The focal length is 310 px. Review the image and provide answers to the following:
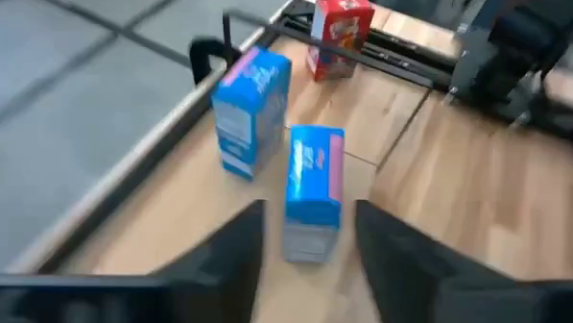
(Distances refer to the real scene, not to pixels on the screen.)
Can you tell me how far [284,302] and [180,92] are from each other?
1.503m

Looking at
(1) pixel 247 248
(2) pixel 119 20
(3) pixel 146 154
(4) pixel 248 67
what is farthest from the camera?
(2) pixel 119 20

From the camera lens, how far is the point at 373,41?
0.553m

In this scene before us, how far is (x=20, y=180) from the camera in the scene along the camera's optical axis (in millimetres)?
1274

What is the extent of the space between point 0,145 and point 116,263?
1543 millimetres

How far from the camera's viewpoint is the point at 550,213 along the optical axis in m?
0.405

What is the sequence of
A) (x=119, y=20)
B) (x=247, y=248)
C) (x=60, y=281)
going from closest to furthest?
(x=60, y=281)
(x=247, y=248)
(x=119, y=20)

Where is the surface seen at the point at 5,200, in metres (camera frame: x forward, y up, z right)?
(1.221, -0.155, -1.119)

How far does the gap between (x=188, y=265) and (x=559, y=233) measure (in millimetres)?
498

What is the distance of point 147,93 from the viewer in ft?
5.187

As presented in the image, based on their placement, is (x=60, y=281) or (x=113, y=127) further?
(x=113, y=127)

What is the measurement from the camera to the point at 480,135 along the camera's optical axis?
471 millimetres

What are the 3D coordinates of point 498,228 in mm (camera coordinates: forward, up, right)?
(388, -84, 267)

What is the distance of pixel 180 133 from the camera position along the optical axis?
421 mm

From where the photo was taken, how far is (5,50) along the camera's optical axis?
5.481 ft

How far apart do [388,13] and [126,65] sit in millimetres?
1525

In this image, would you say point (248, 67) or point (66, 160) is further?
point (66, 160)

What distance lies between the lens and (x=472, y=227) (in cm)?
38.6

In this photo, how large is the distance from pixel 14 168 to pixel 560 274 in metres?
1.747

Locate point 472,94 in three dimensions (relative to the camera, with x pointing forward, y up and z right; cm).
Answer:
(48.5, 10.5, 29.2)

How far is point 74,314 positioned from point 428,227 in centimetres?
40.4

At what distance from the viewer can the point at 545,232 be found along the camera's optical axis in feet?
1.282

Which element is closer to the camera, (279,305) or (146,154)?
(279,305)
